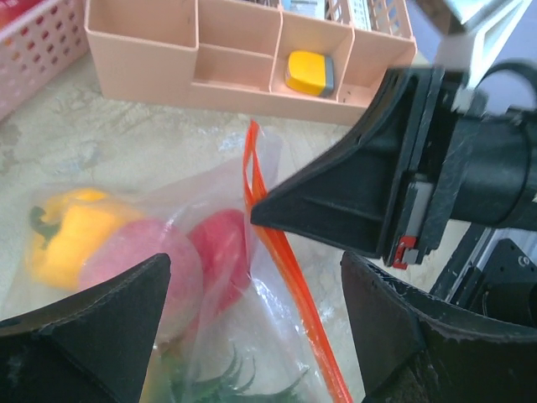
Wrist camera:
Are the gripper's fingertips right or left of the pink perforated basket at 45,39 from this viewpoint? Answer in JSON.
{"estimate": "right"}
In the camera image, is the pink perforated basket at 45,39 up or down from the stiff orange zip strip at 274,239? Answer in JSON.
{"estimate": "up"}
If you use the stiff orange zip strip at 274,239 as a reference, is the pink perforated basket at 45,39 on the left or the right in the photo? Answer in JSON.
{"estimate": "left"}
